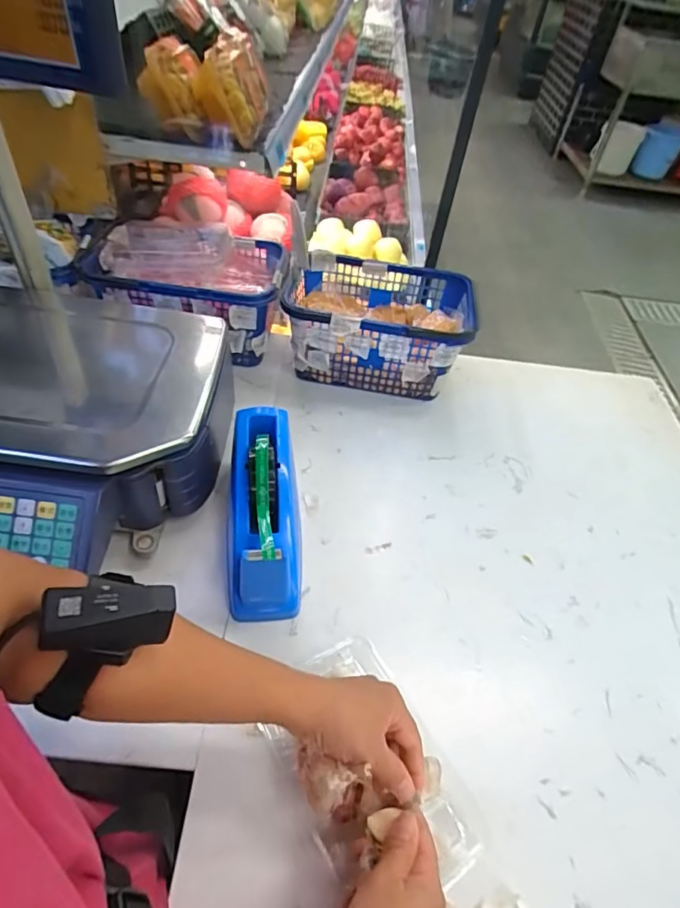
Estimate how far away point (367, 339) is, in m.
0.71
